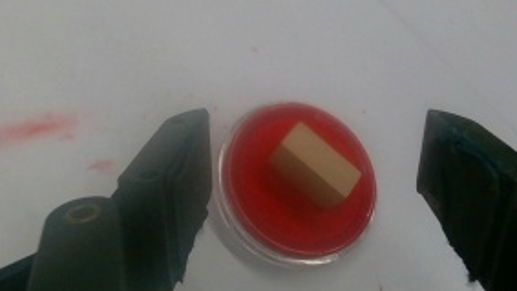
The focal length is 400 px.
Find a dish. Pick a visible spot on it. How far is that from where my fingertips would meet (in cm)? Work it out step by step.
Where the fingertips would meet: at (315, 151), depth ≈ 11.2 cm
Dish: at (263, 220), depth ≈ 17.1 cm
Ahead = object depth - fingertip depth = 17.1 - 11.2 = 5.9 cm
Right of the fingertips ≈ -1.8 cm
Down from the fingertips ≈ 3.3 cm
Total distance = √(ahead² + right² + down²) = √(5.9² + (-1.8)² + 3.3²) = 7.0 cm
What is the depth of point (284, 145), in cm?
16.6
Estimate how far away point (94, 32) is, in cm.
20.0
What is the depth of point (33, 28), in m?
0.190
